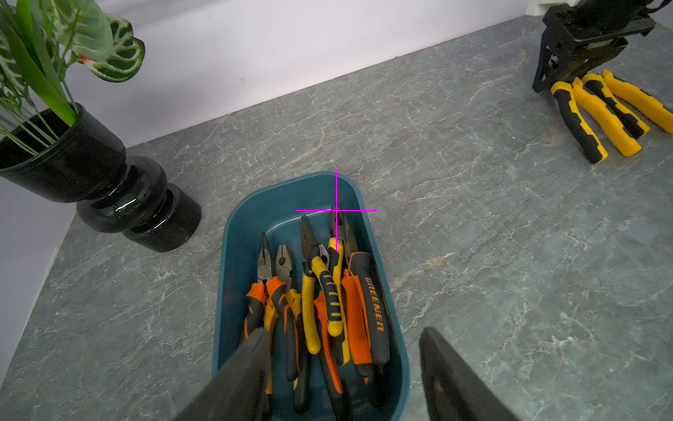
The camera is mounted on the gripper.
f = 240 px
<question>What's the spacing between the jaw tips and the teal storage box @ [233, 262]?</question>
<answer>21.0 cm</answer>
